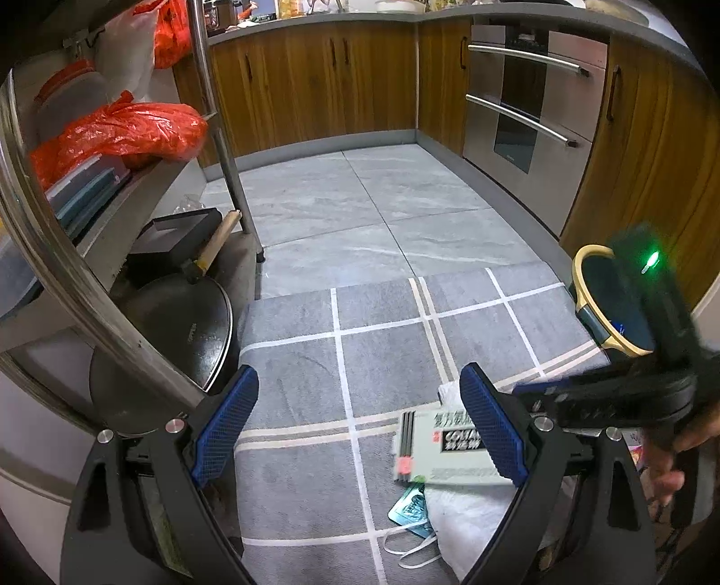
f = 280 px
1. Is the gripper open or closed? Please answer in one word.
Open
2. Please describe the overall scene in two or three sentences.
The photograph shows a kitchen with wooden cabinets, a built-in stainless steel appliance and a grey tiled floor. A metal shelving rack holding red plastic bags and a dark pan stands on the left. In the foreground, a gripper with blue pads is positioned over a grey checked mat on which a box and a white item with straps are lying, while a hand holds a black device at the right.
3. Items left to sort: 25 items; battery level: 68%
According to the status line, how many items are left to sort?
25 items
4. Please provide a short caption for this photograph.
Gripper above a kitchen floor mat
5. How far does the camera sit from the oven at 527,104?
0.559 m or so.
